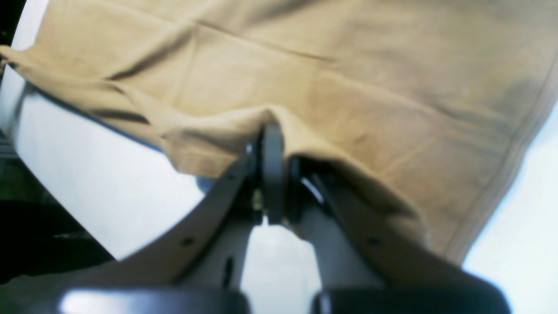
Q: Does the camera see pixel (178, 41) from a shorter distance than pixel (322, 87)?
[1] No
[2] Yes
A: 1
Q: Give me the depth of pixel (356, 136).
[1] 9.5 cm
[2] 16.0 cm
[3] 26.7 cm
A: 2
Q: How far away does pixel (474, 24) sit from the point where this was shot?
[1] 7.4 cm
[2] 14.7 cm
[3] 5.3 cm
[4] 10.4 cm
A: 2
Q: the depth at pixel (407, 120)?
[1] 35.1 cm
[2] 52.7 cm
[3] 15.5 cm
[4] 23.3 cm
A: 3
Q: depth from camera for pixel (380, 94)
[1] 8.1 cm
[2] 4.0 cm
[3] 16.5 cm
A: 3
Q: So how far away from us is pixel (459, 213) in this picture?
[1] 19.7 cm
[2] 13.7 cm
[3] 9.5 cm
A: 2
